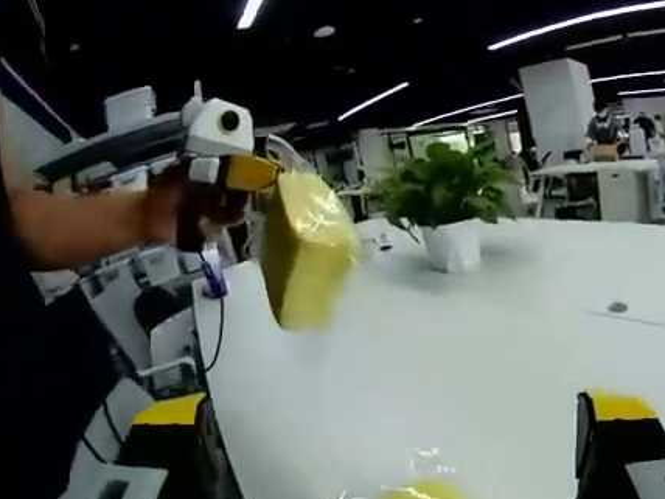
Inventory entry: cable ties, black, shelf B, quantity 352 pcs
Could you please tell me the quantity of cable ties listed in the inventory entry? The listed quantity is 352 pcs.
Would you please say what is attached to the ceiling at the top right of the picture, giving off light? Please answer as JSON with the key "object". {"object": "strip light"}
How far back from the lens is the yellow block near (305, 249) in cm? About 18.1 cm
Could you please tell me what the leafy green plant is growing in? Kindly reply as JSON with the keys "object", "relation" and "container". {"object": "leafy green plant", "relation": "in", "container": "white pot"}
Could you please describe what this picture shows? In an office with a dark ceiling, a person uses a hand-held gripper to hold a yellow, plastic-wrapped item near a white table with a potted plant on it.
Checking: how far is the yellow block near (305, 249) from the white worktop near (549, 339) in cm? About 41.8 cm
